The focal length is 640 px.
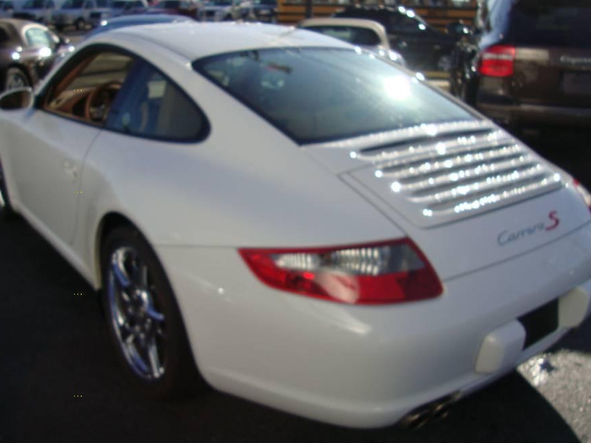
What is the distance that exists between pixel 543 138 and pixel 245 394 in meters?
4.19

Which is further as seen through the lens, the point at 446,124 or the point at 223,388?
the point at 446,124

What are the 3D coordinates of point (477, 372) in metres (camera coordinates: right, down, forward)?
(0.58, 0.48, 2.07)

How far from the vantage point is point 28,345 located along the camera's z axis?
301cm

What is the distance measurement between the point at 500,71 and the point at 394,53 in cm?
355

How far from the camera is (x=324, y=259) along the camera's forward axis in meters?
1.94

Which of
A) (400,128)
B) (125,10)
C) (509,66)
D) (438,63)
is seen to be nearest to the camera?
(400,128)

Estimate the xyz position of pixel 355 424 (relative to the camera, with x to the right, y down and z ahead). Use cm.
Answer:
(18, 62, 196)

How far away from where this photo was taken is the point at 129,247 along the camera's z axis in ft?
8.24

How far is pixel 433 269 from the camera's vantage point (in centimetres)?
197

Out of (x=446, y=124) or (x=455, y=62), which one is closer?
(x=446, y=124)

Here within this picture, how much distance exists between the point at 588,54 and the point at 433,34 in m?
10.5

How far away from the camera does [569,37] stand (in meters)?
5.22

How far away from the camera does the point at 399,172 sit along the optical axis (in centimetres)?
224

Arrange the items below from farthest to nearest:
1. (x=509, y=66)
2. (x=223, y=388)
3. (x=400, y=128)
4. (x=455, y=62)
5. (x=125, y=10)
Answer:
(x=125, y=10), (x=455, y=62), (x=509, y=66), (x=400, y=128), (x=223, y=388)

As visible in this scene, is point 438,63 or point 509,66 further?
point 438,63

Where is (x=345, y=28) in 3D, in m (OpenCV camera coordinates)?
(0.74, -2.87, 9.51)

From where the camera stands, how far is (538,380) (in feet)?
9.14

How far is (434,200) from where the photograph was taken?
216 cm

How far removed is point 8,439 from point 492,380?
69.1 inches

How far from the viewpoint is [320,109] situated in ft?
8.67

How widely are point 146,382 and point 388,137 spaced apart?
1368 millimetres

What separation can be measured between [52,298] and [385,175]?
7.08 ft
